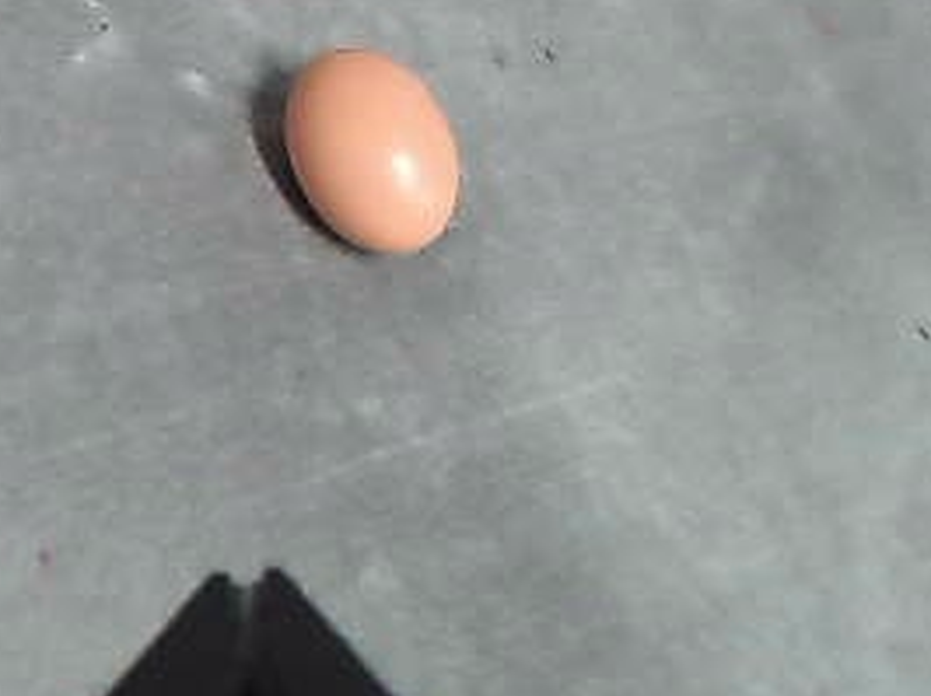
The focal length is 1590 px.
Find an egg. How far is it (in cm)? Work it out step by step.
Position in the image: (369, 127)
Opposite edges: (326, 58), (420, 246)
Size in the image = sqrt((420 - 326)^2 + (246 - 58)^2) = 210 px
Real size: about 5.7 cm
Distance = focal length * real size / size in the image = 1590 * 5.7 / 210 = 43.2 cm
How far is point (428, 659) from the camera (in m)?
0.384
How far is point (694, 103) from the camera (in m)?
0.552
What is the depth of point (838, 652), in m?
0.454
